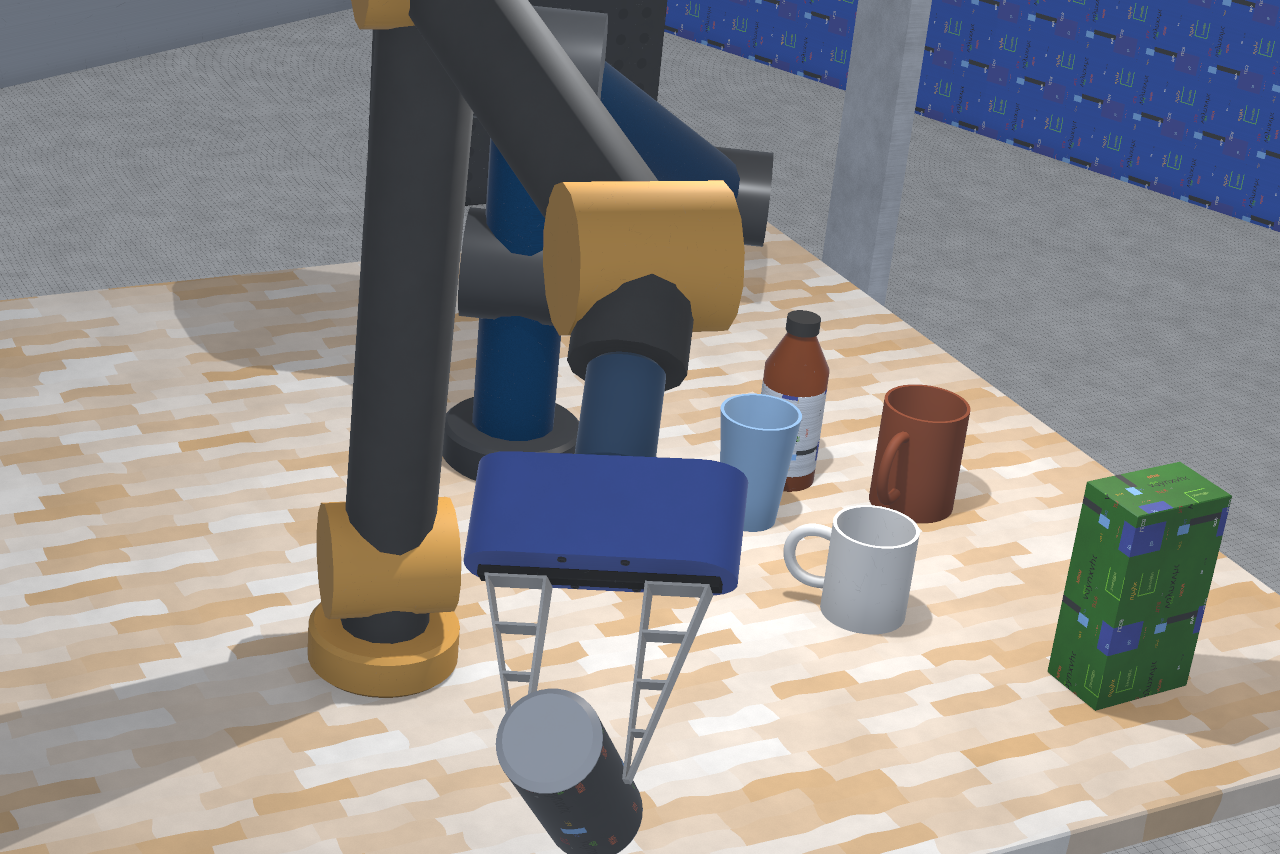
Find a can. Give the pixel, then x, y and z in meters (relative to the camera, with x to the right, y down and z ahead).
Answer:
(569,772), at (-0.034, 0.166, 1.073)

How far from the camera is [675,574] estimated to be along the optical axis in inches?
46.31

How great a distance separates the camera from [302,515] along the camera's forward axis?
1893 mm

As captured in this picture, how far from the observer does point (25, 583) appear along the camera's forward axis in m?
1.757

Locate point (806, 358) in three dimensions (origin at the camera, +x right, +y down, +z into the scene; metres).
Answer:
(0.147, -0.060, 1.963)

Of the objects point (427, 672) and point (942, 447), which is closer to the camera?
point (427, 672)

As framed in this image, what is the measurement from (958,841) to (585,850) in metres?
0.481

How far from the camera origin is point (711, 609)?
5.968 feet

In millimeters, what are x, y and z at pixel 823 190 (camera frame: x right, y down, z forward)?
(429, -553, 5216)

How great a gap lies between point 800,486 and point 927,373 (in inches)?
12.34

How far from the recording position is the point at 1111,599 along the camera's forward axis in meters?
1.699

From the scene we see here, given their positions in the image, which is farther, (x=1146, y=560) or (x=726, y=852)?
(x=1146, y=560)

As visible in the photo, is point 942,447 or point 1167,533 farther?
point 942,447

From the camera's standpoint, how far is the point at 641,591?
120.6 centimetres

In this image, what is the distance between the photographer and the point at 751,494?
1919 millimetres

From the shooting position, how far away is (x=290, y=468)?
1965mm

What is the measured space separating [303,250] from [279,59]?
125.2cm

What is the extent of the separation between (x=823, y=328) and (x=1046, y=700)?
27.25 inches

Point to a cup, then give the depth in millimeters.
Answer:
(759, 450), 1895 millimeters
